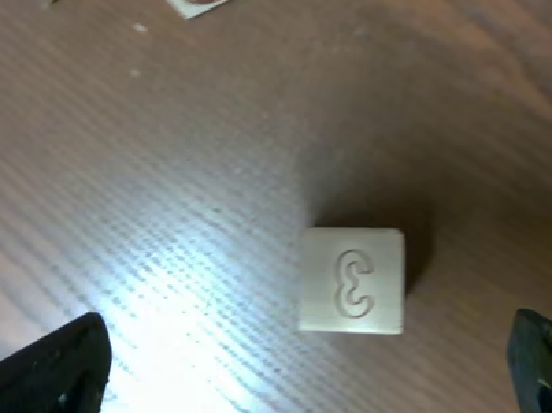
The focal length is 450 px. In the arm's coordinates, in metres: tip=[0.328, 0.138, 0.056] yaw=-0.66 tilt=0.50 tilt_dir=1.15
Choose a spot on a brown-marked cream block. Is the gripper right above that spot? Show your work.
Brown-marked cream block: at (351, 260)
Spot straight below the gripper: (316, 311)
Offset right in the image ≈ 0.011 m
Offset up in the image ≈ 0.015 m
Image right, in the arm's axes = (cos(yaw), sin(yaw)) = (cos(-0.66), sin(-0.66)) = (0.790, -0.613)
Image up, in the arm's axes = (-sin(yaw), cos(yaw)) = (0.613, 0.790)
Move = offset right × image right + offset up × image up = 0.011 × (0.790, -0.613) + 0.015 × (0.613, 0.790) = (0.018, 0.005) m
New position = tip + move = (0.328, 0.138) + (0.018, 0.005) = (0.346, 0.143) m
Length of the move = √(0.018² + 0.005²) = 0.019 m
Lined up (within 0.02 m)? 0.019 < 0.02, so yes
